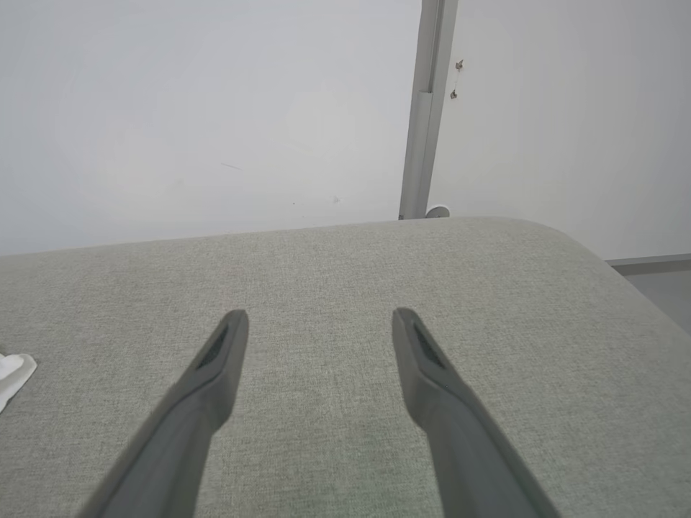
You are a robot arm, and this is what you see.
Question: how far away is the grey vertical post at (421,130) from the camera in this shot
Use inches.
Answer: 21.3

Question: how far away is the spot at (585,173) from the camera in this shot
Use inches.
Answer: 25.7

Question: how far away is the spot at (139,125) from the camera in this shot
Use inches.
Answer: 16.2

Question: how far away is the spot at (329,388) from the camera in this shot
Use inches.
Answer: 8.3

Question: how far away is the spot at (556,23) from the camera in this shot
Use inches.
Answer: 19.6

